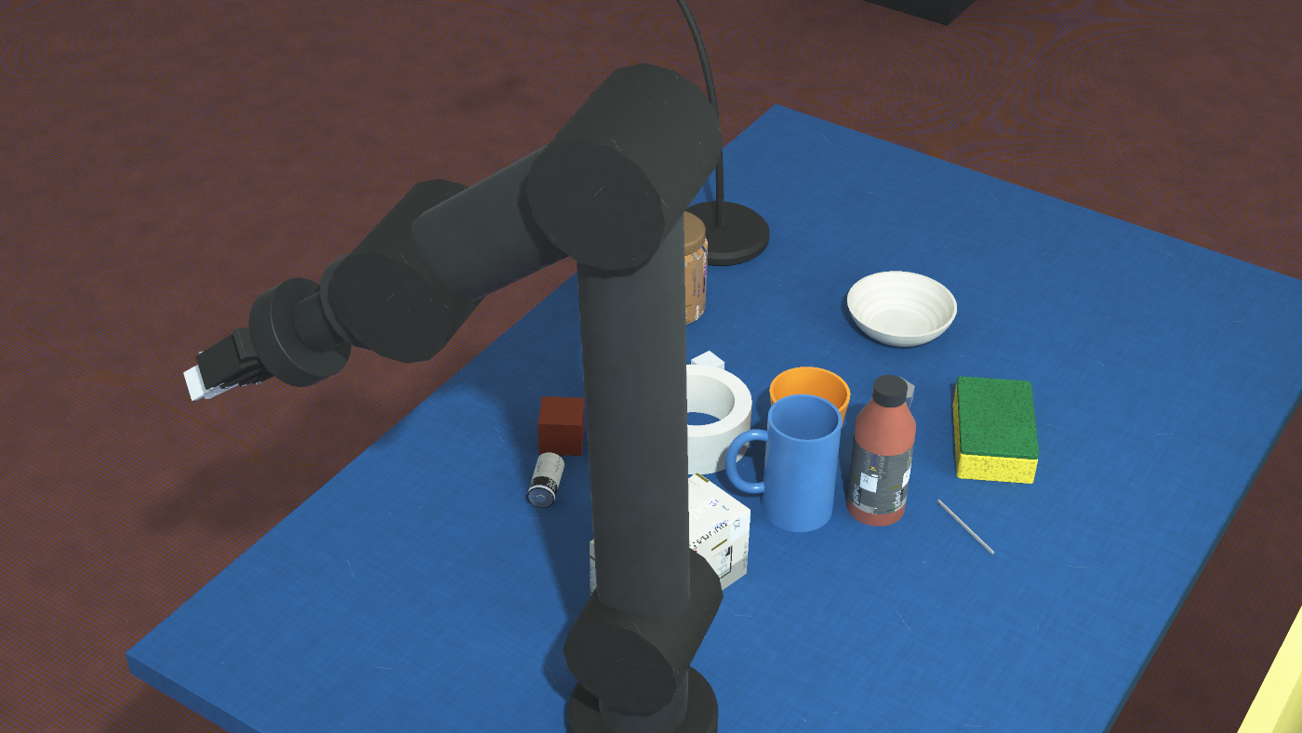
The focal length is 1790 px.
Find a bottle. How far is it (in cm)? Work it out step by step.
Location: (882, 455)
Edge pixels: (853, 446), (911, 454)
Size in the image = √((911 - 853)² + (454 - 446)²) = 59 px
Physical size ≈ 5.2 cm
Depth = focal length · physical size / size in the image = 1790 · 5.2 / 59 = 157.8 cm
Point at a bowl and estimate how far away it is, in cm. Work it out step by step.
Location: (901, 308)
Edge pixels: (849, 308), (956, 308)
Size in the image = 956 - 849 = 107 px
Physical size ≈ 11.2 cm
Depth = focal length · physical size / size in the image = 1790 · 11.2 / 107 = 187.4 cm
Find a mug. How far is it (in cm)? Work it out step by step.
Location: (794, 462)
Edge pixels: (774, 525), (788, 396)
Size in the image = √((788 - 774)² + (525 - 396)²) = 130 px
Physical size ≈ 12.0 cm
Depth = focal length · physical size / size in the image = 1790 · 12.0 / 130 = 165.2 cm
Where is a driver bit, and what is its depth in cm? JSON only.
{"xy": [965, 526], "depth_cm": 165.3}
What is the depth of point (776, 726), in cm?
147.0
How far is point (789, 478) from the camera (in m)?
1.611
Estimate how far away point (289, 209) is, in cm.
350.1
